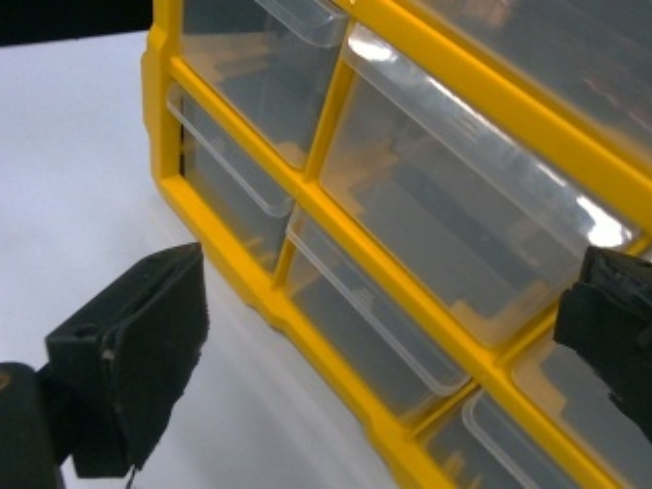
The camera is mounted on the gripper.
The spot at <388, 139> appears at a camera distance of 18 centimetres.
Comparing the spot at <243, 412> with the spot at <382, 296>, the object at greater depth is the spot at <243, 412>.
Along the camera's viewing axis, the spot at <206, 125> is 26 centimetres out.
